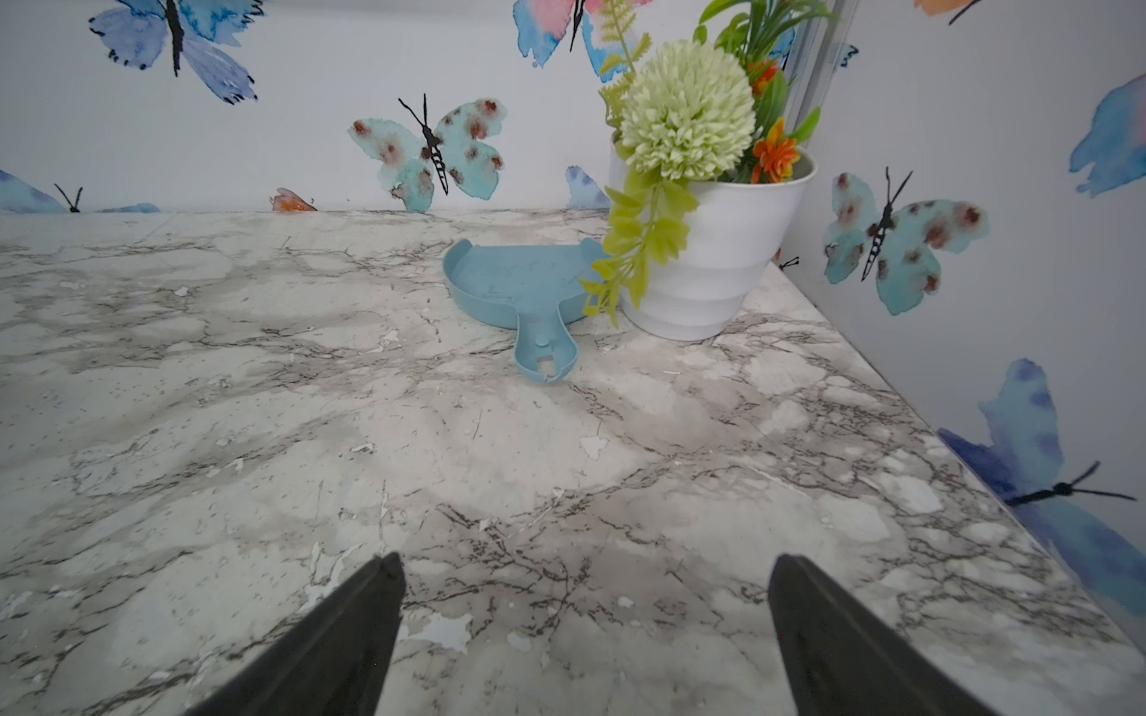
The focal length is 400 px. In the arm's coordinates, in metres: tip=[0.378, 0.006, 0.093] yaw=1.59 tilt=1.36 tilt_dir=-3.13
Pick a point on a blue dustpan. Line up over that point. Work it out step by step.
Blue dustpan: at (527, 278)
Going straight down, the gripper lands at: (563, 695)
Error right in the image ~ -0.040 m
Error up in the image ~ 0.266 m
Image right, in the arm's axes = (cos(yaw), sin(yaw)) = (cos(1.59), sin(1.59)) = (-0.019, 1.000)
Image up, in the arm's axes = (-sin(yaw), cos(yaw)) = (-1.000, -0.019)
Move = error right * image right + error up * image up = -0.040 * (-0.019, 1.000) + 0.266 * (-1.000, -0.019) = (-0.265, -0.045) m
Goal = tip + move = (0.378, 0.006) + (-0.265, -0.045) = (0.113, -0.039) m
Distance to move = sqrt((-0.265)**2 + (-0.045)**2) = 0.269 m
Lined up already (within 0.02 m)? 0.269 >= 0.02, so no
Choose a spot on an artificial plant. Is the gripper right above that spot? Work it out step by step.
Artificial plant: at (714, 247)
Going straight down, the gripper lands at: (563, 695)
Error right in the image ~ 0.076 m
Error up in the image ~ 0.174 m
Image right, in the arm's axes = (cos(yaw), sin(yaw)) = (cos(1.59), sin(1.59)) = (-0.019, 1.000)
Image up, in the arm's axes = (-sin(yaw), cos(yaw)) = (-1.000, -0.019)
Move = error right * image right + error up * image up = 0.076 * (-0.019, 1.000) + 0.174 * (-1.000, -0.019) = (-0.175, 0.073) m
Goal = tip + move = (0.378, 0.006) + (-0.175, 0.073) = (0.203, 0.079) m
Distance to move = sqrt((-0.175)**2 + 0.073**2) = 0.190 m
Lined up (within 0.02 m)? 0.190 >= 0.02, so no
